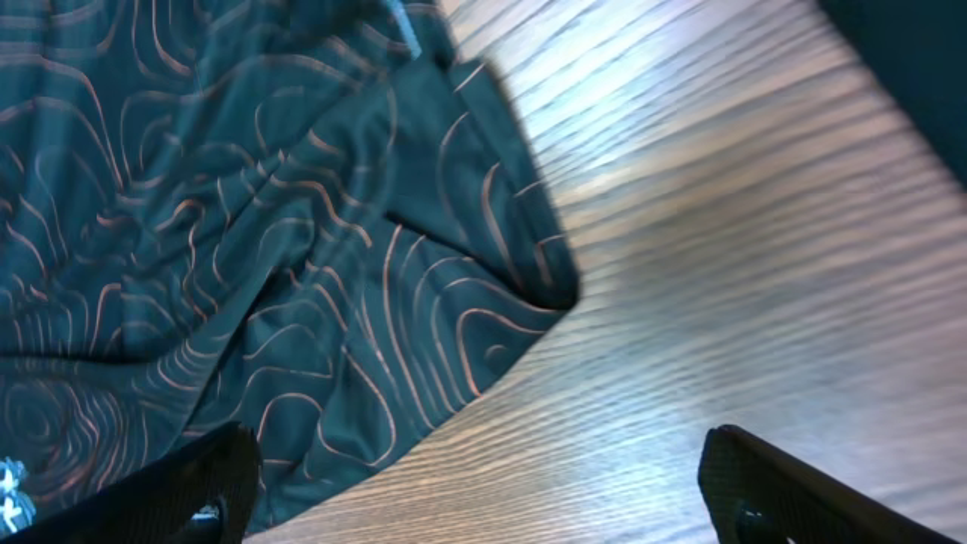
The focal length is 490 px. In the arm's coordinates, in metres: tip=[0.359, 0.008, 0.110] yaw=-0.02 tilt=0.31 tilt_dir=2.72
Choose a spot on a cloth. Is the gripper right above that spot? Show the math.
Cloth: pixel (287, 269)
Going straight down, the gripper lands at: (563, 270)
Gap right in the picture ≈ -0.138 m
Gap up in the picture ≈ -0.014 m
Picture right, in the arm's axes = (cos(yaw), sin(yaw)) = (cos(-0.02), sin(-0.02)) = (1.000, -0.020)
Picture up, in the arm's axes = (-sin(yaw), cos(yaw)) = (0.020, 1.000)
Move = gap right × picture right + gap up × picture up = -0.138 × (1.000, -0.020) + (-0.014) × (0.020, 1.000) = (-0.138, -0.011) m
Target = tip + move = (0.359, 0.008) + (-0.138, -0.011) = (0.221, -0.003) m
Length of the move = √((-0.138)² + (-0.011)²) = 0.138 m
Lined up (within 0.02 m)? 0.138 ≥ 0.02, so no
